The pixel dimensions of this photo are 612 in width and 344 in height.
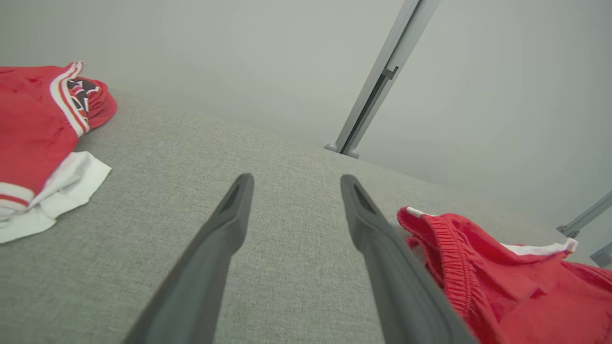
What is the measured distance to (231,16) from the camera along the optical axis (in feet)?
1.702

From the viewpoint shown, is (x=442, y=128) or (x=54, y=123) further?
(x=442, y=128)

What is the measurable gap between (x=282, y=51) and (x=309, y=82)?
9.8cm

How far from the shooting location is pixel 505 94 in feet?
2.041

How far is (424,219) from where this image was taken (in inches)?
9.17

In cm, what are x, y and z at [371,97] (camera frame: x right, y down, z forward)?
(18.8, -19.3, 65.8)

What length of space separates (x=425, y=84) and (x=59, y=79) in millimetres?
709

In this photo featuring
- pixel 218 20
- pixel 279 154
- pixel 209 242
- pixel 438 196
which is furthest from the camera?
pixel 218 20

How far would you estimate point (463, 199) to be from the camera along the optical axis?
1.395 feet

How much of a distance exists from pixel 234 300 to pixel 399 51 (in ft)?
2.063

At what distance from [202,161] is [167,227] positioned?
95mm

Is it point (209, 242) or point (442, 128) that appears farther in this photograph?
point (442, 128)

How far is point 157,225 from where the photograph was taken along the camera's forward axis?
0.184 metres

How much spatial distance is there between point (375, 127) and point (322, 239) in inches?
20.96

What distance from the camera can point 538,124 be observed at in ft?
2.192

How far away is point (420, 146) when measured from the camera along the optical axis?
2.355ft

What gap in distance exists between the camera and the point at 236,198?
3.49 inches

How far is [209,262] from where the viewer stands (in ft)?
0.211

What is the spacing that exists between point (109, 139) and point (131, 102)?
0.356 feet

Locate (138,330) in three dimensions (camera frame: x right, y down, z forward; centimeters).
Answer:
(-3.5, 3.5, 4.8)

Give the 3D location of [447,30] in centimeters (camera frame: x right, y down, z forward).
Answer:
(34.1, -32.4, 54.2)

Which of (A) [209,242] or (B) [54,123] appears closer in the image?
(A) [209,242]

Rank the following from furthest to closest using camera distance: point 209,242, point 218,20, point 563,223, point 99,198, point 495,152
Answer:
point 563,223, point 495,152, point 218,20, point 99,198, point 209,242
